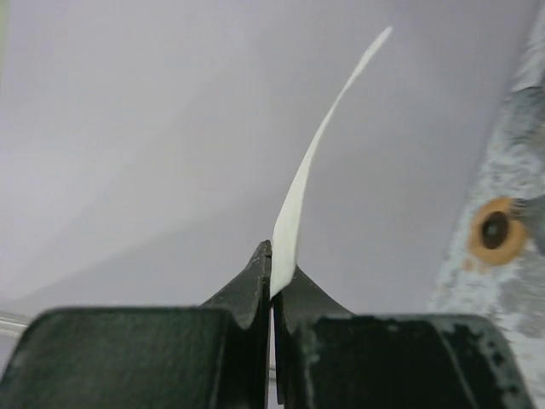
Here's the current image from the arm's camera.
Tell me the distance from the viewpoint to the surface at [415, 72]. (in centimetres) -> Somewhere near 63.7 centimetres.
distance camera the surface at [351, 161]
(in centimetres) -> That's 66.4 centimetres.
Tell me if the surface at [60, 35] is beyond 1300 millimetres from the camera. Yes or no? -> no
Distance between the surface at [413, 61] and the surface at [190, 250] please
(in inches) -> My estimate is 22.5 inches.
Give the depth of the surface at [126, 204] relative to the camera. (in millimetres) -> I'd say 655 millimetres.
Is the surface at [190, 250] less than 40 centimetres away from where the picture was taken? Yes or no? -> no
